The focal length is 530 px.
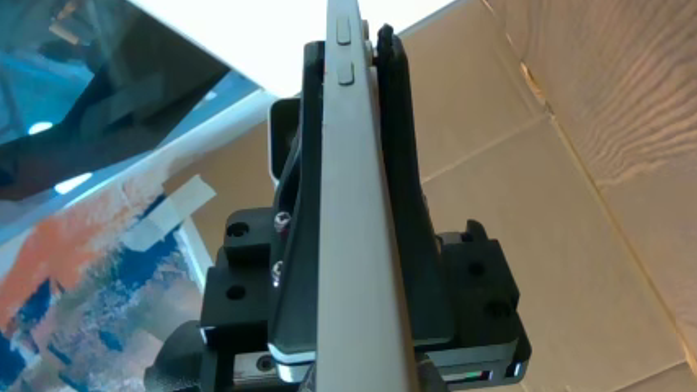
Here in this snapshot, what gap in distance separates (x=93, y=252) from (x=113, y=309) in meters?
0.110

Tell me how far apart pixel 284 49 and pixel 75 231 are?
53.7cm

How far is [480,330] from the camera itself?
0.144 m

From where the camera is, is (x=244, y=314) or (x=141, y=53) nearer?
(x=244, y=314)

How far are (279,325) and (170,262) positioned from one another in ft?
2.758

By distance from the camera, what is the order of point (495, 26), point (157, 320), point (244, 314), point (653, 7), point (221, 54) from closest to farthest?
point (244, 314)
point (653, 7)
point (221, 54)
point (495, 26)
point (157, 320)

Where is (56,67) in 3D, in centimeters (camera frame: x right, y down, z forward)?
(-35.9, -15.7, 65.6)

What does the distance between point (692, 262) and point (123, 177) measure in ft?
2.855

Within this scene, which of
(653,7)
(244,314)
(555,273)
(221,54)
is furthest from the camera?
(555,273)

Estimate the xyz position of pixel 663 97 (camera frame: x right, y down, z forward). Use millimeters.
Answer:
(240, -75, 398)

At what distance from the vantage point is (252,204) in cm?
88.7

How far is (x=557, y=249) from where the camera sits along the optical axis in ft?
2.476

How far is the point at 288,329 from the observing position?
5.06 inches

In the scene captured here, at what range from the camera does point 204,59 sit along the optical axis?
0.788 m

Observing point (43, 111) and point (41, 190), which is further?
point (41, 190)

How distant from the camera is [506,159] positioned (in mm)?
783

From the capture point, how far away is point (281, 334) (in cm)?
12.9

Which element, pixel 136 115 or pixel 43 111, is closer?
pixel 43 111

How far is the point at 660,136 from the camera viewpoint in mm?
441

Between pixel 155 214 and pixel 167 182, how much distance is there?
0.061 metres

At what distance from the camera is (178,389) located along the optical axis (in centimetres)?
22.5

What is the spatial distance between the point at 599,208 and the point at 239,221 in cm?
68.6

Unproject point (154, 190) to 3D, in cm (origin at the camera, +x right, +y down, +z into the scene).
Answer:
(-34.1, -1.0, 93.6)
